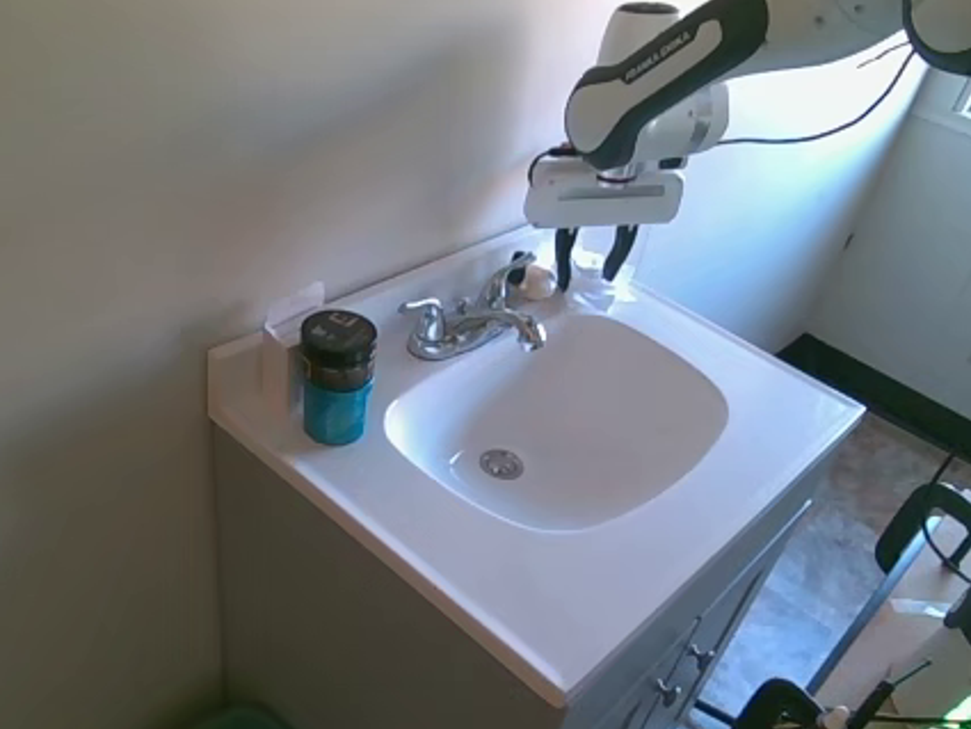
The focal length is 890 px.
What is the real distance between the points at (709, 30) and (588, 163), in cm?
18.4
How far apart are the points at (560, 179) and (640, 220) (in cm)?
13.2
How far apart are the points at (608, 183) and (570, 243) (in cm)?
9.4
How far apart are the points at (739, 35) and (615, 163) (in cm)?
18.1
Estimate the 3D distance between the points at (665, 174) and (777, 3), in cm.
34.6
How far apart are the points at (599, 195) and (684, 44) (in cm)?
30.3
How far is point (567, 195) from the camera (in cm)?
107.5
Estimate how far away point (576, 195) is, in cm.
107.7
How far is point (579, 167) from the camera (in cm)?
105.9
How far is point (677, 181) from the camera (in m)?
1.09
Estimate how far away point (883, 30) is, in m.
0.71
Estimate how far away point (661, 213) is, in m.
1.12
